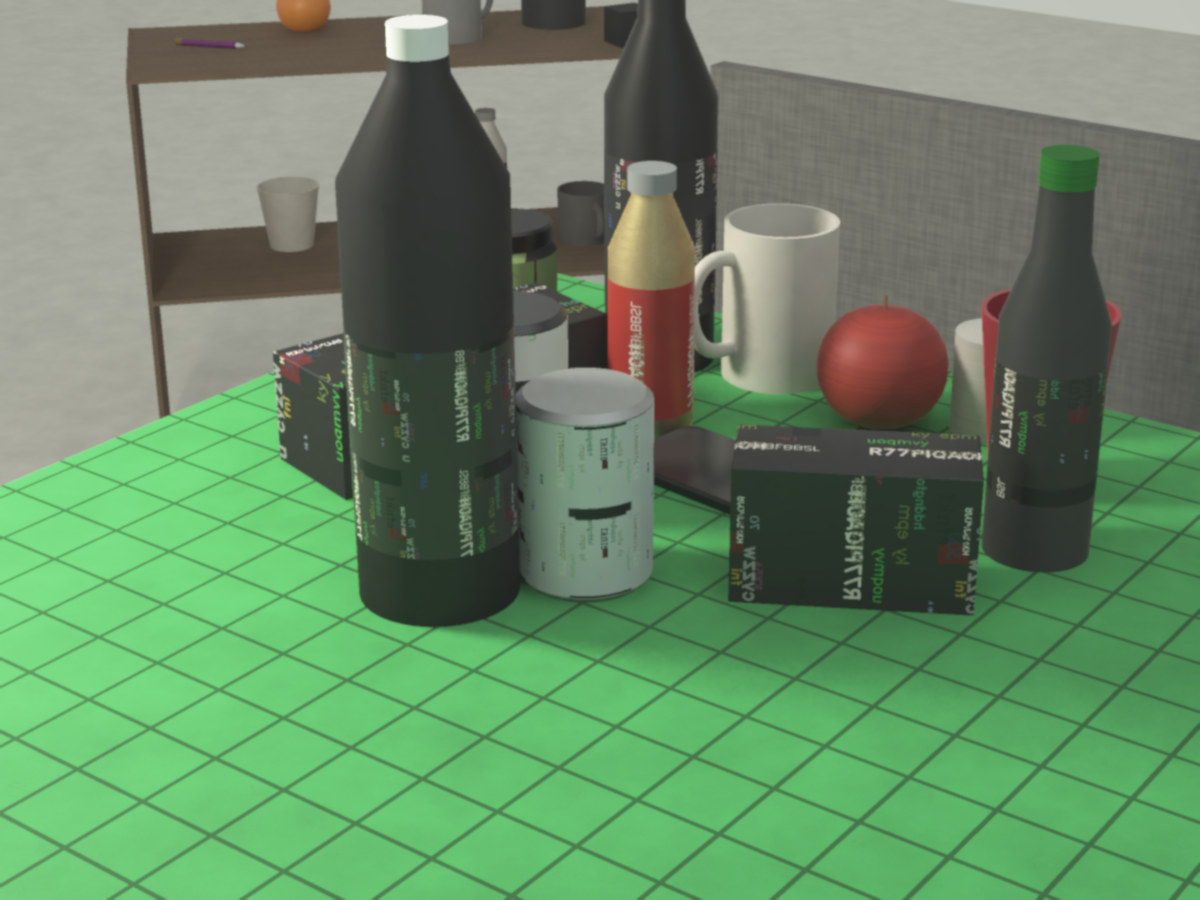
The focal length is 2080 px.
- depth to the can @ [585, 484] (millimetres): 1089
- 3D dist the surface at [1093, 33] to the surface at [520, 519] (millimetres): 4899
- which nearer the surface at [1093, 33] or the box @ [855, 519]: box @ [855, 519]
- deeper object, the bottle @ [1050, 381] vs the surface at [793, 146]: surface at [793, 146]
- camera-to-surface at [1066, 491] distance (millimetres): 1132
- the bottle @ [1050, 381] distance from the box @ [855, 519] (millimetres): 129
